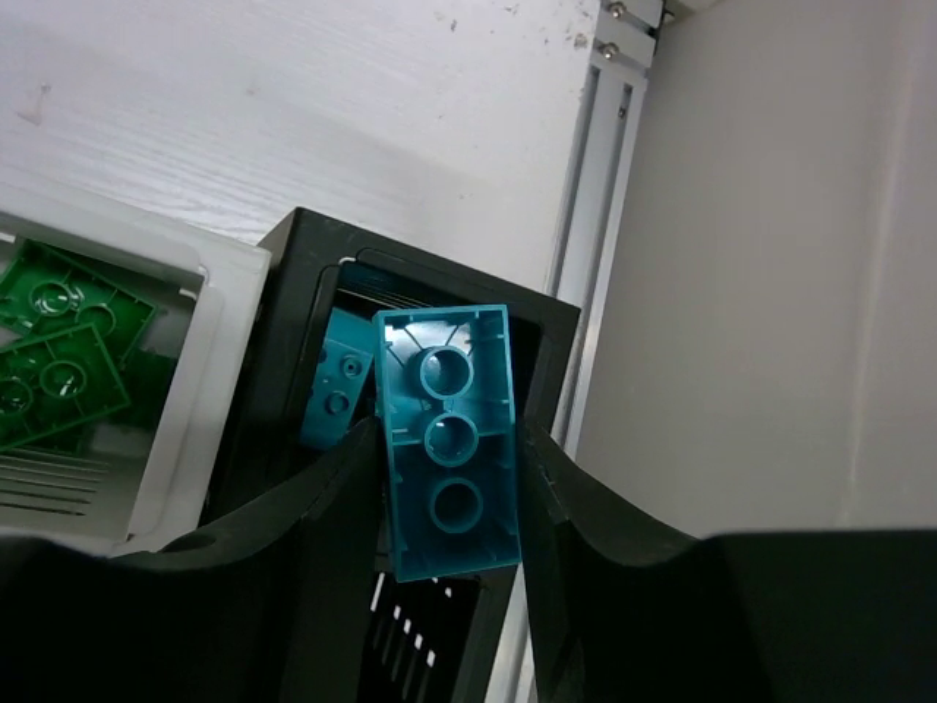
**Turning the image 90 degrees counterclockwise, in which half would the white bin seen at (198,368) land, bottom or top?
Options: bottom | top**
bottom

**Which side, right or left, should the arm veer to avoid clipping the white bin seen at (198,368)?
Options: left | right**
right

